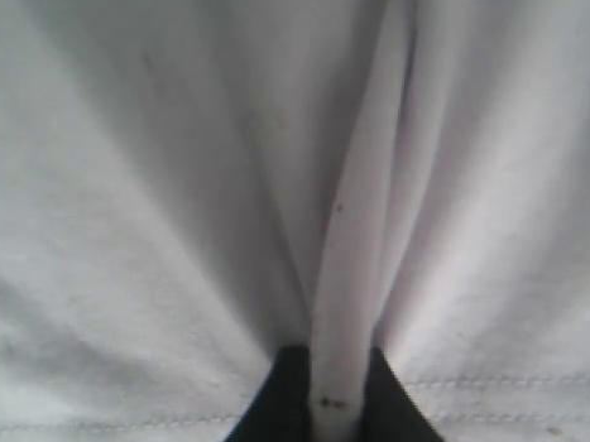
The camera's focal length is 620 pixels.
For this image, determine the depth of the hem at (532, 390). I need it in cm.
12.7
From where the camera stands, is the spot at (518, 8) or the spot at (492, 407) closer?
spot at (518, 8)
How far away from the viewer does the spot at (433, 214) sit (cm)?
10.9
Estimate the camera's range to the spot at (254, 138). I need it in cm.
10.6
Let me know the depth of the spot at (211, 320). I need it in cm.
12.2
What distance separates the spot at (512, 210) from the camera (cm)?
11.1
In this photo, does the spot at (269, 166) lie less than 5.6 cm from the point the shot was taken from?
No.
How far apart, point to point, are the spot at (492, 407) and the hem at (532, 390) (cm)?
0.9
